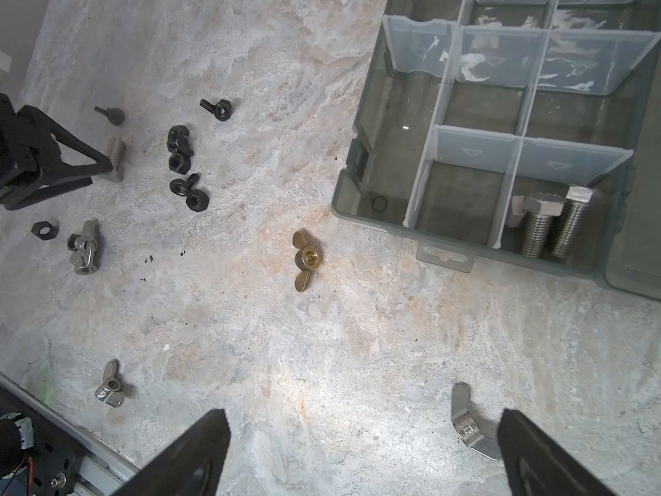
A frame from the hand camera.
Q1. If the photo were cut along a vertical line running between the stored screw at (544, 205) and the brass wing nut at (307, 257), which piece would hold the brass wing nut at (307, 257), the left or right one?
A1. Left

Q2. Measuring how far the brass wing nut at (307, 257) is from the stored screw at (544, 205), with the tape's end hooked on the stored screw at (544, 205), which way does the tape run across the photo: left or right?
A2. Left

